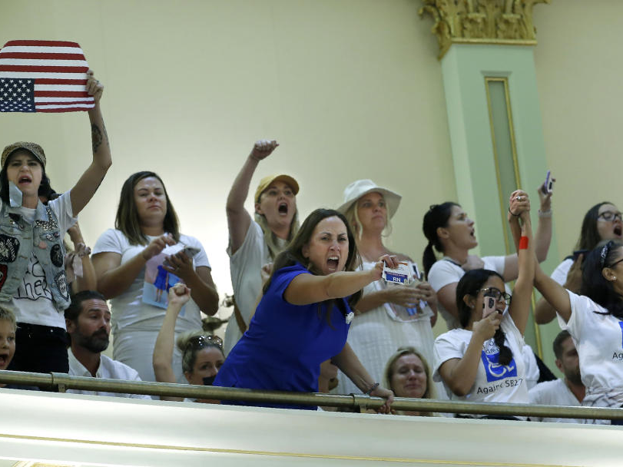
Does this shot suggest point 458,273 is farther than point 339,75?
No

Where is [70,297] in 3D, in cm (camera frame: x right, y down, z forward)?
(-104, 28, 939)

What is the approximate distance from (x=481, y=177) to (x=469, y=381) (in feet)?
22.0

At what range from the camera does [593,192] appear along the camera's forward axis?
16.3 m

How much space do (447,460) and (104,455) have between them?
4.48 feet

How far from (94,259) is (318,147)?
5.19 meters

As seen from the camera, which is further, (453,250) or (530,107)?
(530,107)

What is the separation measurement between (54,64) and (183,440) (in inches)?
110

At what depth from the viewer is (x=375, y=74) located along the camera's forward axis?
52.8ft

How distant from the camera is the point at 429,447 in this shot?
7.85m

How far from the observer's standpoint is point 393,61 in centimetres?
1622

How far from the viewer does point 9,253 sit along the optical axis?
336 inches

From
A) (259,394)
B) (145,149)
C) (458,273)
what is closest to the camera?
(259,394)

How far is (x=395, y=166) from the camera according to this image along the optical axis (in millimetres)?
15760

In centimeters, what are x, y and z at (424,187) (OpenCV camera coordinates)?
(82, -33, 1582)

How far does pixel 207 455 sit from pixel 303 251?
0.94 meters

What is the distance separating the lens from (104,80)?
14.9 metres

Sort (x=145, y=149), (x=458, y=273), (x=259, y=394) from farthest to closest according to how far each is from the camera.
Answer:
(x=145, y=149) → (x=458, y=273) → (x=259, y=394)

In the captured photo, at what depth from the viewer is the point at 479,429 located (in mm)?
8026

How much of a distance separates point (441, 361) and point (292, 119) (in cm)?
651

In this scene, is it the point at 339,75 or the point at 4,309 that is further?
the point at 339,75

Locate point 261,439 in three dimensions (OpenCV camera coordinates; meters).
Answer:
(-0.17, 0.71, 7.52)

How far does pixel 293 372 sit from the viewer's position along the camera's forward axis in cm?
769
